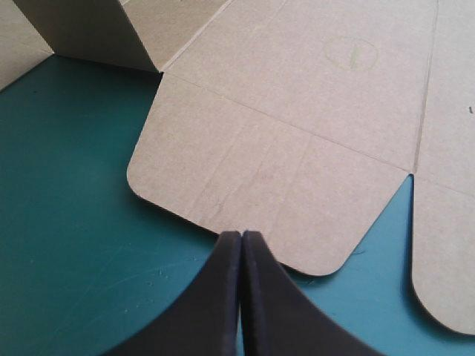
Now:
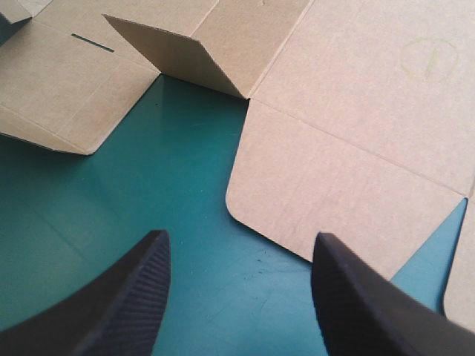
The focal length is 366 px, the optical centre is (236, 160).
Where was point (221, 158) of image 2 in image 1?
[123, 134]
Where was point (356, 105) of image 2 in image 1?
[284, 85]
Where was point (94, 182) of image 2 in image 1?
out of view
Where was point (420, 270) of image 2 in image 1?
[376, 251]
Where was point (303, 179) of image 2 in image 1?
[228, 153]
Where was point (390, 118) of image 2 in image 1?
[320, 98]
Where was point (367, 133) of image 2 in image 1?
[298, 111]
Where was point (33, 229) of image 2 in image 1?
out of view
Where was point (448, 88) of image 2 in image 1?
[373, 77]
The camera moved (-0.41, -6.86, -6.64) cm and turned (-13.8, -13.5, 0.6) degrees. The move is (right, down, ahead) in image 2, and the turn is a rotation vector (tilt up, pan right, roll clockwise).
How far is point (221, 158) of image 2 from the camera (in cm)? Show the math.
In image 1: (123, 134)
Lens distortion: small
With the camera's turn undone = (123, 134) rotated by (13.8, 13.5, -0.6) degrees = (209, 46)
Parallax in y = 46 − 158 = -112 px
Pixels from centre = 46 − 160 = -114 px
Depth = (focal length × move down − pixels from centre × move ahead) / parallax = (366 × (-6.86) − (-114) × (-6.64)) / (-112) = (-2510.76 − 756.96) / (-112) = -3267.72 / (-112) = 29.2 cm
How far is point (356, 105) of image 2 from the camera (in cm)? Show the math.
In image 1: (284, 85)
Lens distortion: small
With the camera's turn undone = (284, 85) rotated by (13.8, 13.5, -0.6) degrees = (384, -24)
Parallax in y = -24 − 105 = -129 px
Pixels from centre = -24 − 160 = -184 px
Depth = (focal length × move down − pixels from centre × move ahead) / parallax = (366 × (-6.86) − (-184) × (-6.64)) / (-129) = (-2510.76 − 1221.76) / (-129) = -3732.52 / (-129) = 28.9 cm
